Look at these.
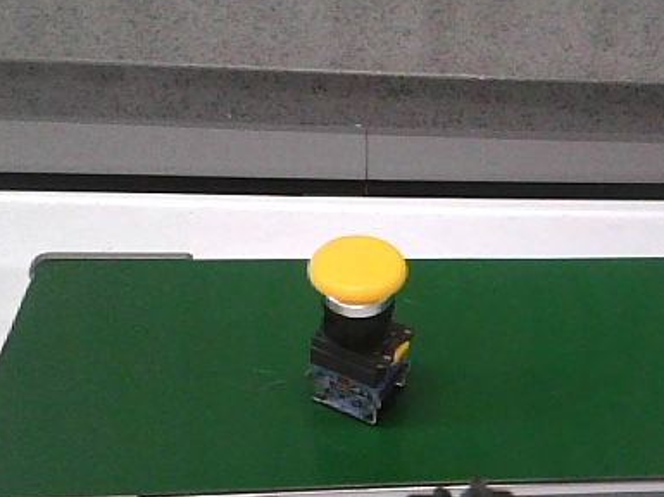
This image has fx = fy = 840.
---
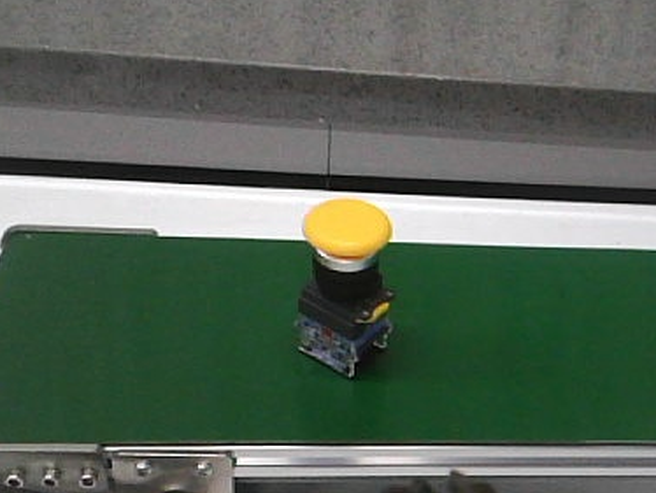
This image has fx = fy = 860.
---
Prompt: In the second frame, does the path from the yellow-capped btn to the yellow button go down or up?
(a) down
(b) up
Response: b

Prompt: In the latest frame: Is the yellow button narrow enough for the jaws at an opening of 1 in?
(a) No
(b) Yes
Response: a

